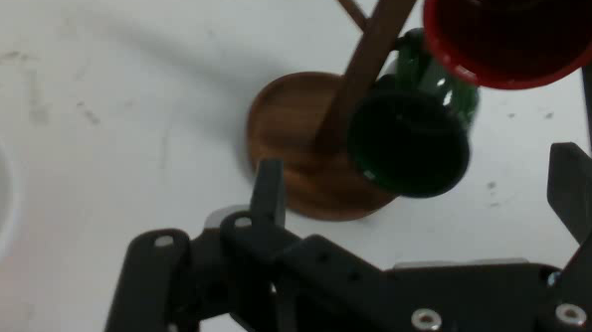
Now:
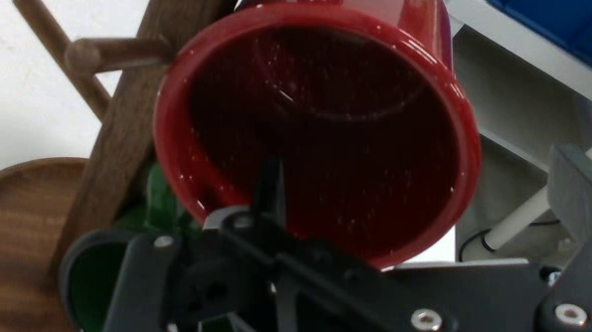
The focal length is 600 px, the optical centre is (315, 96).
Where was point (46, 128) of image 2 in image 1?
[279, 56]
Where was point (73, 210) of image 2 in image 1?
[341, 88]
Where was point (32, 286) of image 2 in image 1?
[304, 150]
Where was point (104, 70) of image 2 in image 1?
out of view
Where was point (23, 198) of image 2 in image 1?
[284, 98]
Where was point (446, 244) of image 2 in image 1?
[578, 120]
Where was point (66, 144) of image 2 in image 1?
[294, 66]
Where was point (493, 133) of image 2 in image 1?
out of view
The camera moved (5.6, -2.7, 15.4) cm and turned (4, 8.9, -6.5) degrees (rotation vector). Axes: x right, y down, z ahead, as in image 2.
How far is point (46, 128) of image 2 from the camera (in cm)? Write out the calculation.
Match in image 1: (279, 56)
Lens distortion: small
With the camera's turn undone = (279, 56) rotated by (-4, -8.9, 6.5) degrees = (187, 88)
Disparity in x = 187 - 46 = 141 px
Pixels from centre = 187 - 315 = -128 px
Depth = (focal length × move right - pixels from centre × move ahead) / disparity = (600 × 5.6 - (-128) × 15.4) / 141 = (3360 - (-1971.2)) / 141 = 5331.2 / 141 = 37.8 cm
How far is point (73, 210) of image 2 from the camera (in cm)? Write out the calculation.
Match in image 1: (341, 88)
Lens distortion: small
With the camera's turn undone = (341, 88) rotated by (-4, -8.9, 6.5) degrees = (246, 128)
Disparity in x = 246 - 73 = 173 px
Pixels from centre = 246 - 315 = -69 px
Depth = (focal length × move right - pixels from centre × move ahead) / disparity = (600 × 5.6 - (-69) × 15.4) / 173 = (3360 - (-1062.6)) / 173 = 4422.6 / 173 = 25.6 cm
